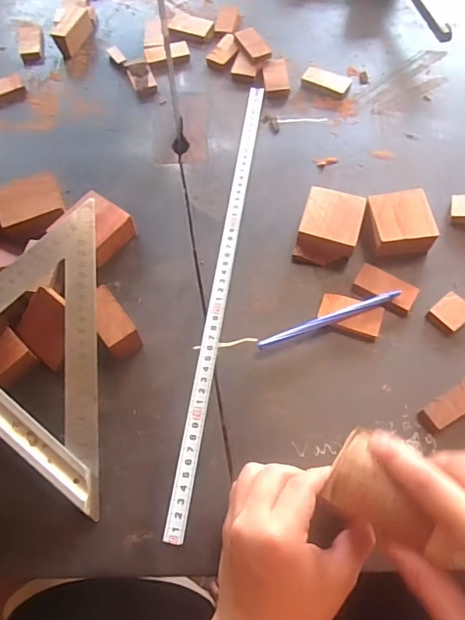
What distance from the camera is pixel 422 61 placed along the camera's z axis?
23.32 inches

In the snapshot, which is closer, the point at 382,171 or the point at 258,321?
the point at 258,321

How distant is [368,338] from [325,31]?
437mm

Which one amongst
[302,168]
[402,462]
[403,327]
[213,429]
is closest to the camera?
[402,462]

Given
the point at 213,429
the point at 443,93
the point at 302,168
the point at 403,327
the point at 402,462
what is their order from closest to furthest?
the point at 402,462 < the point at 213,429 < the point at 403,327 < the point at 302,168 < the point at 443,93

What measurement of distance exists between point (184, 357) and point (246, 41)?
1.391 feet

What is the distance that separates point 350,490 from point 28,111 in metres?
0.544

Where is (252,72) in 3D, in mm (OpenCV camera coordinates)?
(24, -287, 571)

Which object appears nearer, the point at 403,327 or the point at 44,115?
the point at 403,327

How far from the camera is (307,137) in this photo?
1.734 feet

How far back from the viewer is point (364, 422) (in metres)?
0.388

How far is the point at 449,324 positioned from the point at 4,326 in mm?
387

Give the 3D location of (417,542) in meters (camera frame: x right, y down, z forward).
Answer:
(0.106, 0.133, 0.270)

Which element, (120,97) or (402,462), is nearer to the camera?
(402,462)

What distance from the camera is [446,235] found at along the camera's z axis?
1.544 feet

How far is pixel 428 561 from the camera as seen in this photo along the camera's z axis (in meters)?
0.266

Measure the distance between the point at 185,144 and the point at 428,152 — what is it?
26.8 cm

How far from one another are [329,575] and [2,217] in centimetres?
41.6

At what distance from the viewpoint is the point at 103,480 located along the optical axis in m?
0.366

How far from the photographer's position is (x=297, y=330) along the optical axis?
0.414 metres

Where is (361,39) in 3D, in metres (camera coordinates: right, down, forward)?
(0.167, -0.350, 0.616)

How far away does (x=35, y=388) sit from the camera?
15.53 inches

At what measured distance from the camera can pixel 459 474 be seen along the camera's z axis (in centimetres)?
27.3
